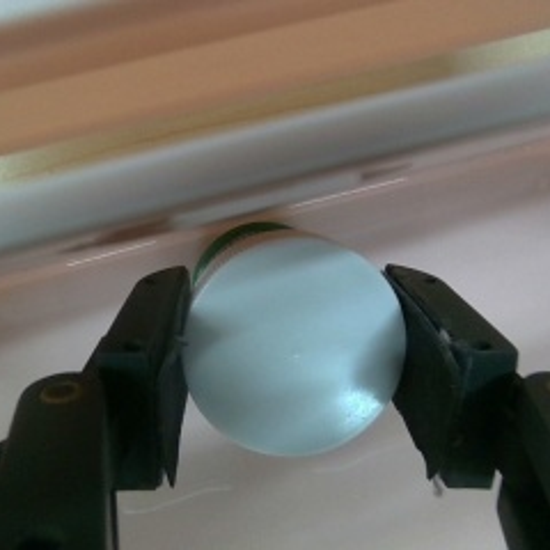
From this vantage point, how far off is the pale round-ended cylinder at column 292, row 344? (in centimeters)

The pale round-ended cylinder at column 292, row 344 sits about 8.8 cm away.

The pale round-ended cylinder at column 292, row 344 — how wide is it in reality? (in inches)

About 1.6 in.

